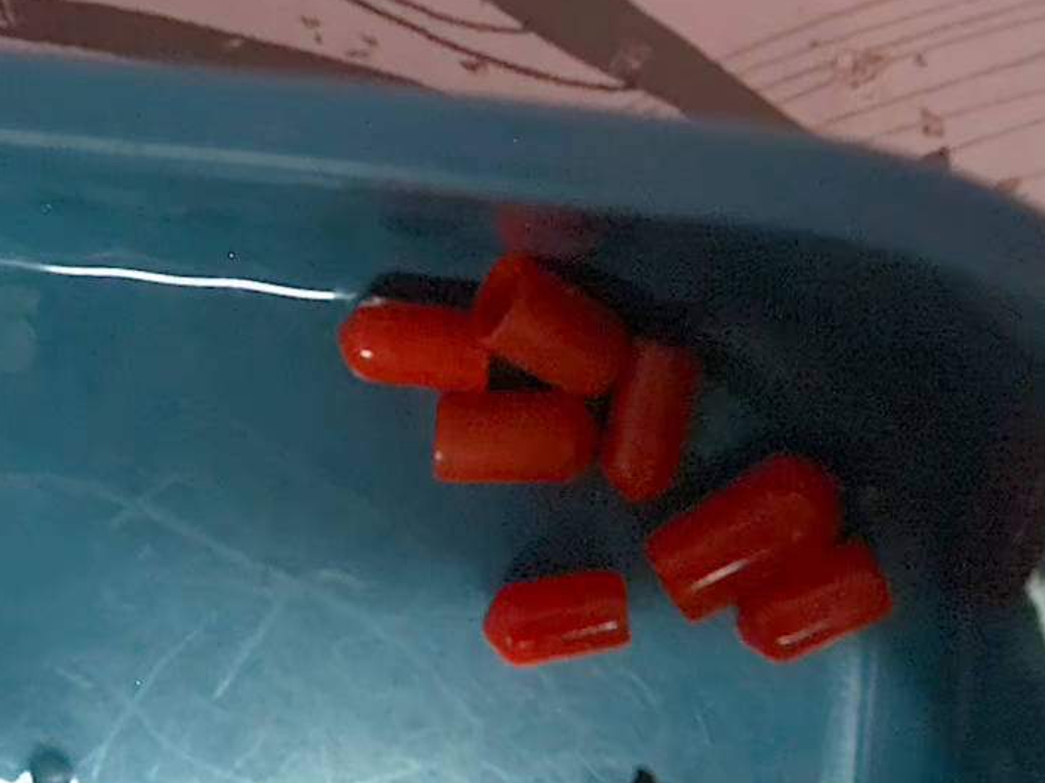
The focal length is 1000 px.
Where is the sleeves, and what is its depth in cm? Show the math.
Location: (515, 437)
Endpoints: (435, 436), (600, 436)
Size in pixels = 600 - 435 = 165 px
Actual size ≈ 2.0 cm
Depth = focal length · actual size / size in pixels = 1000 · 2.0 / 165 = 12.1 cm
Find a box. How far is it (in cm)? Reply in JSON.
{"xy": [172, 107], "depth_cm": 6.3}
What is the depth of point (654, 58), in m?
0.13
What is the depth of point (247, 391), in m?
0.13
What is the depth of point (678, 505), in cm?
12.8
